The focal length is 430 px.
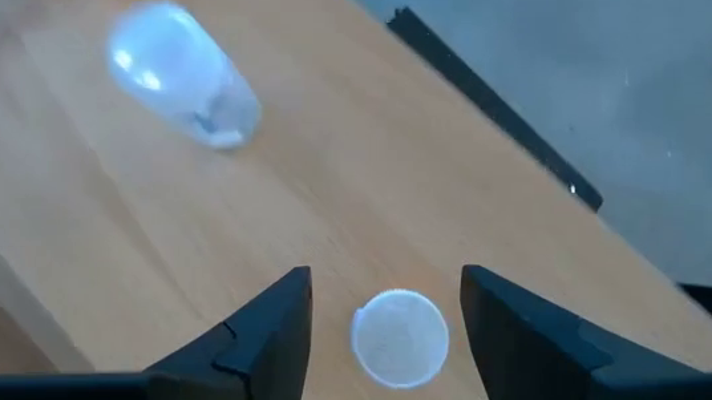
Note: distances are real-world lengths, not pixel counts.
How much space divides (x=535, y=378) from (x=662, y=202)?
2.321 ft

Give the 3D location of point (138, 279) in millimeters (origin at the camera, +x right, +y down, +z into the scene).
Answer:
(-93, 34, 183)

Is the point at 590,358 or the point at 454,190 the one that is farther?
the point at 454,190

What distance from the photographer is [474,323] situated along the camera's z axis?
9.6 cm

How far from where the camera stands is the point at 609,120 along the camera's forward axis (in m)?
0.66

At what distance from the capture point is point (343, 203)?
179mm

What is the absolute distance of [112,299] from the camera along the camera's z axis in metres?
0.18

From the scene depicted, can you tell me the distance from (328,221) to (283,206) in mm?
20

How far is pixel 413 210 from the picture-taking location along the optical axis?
177mm

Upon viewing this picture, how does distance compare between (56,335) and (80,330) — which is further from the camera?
(56,335)

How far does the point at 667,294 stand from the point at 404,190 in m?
0.11

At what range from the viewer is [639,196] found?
2.096 ft

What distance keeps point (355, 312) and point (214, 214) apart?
2.83 inches

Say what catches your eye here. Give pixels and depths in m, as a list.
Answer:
- white-capped bottle (400, 338): 0.170 m

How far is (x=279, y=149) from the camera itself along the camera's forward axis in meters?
0.18

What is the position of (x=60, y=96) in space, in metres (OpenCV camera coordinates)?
(-0.133, -0.047, 0.193)

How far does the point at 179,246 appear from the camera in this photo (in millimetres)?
181
